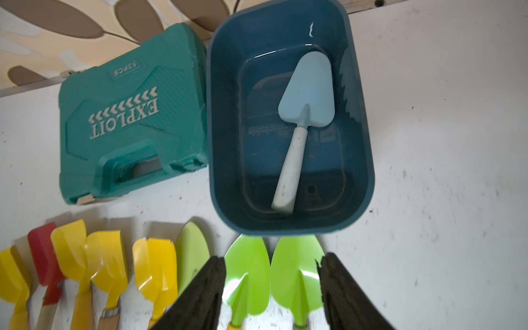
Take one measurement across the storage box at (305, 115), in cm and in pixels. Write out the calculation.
True size: about 17.0 cm
Endpoints: (208, 122), (365, 112)
Apparent size = sqrt((365 - 208)^2 + (122 - 112)^2) = 157 px
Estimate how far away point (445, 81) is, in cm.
23.0
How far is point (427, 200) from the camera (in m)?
0.21
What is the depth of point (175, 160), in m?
0.23
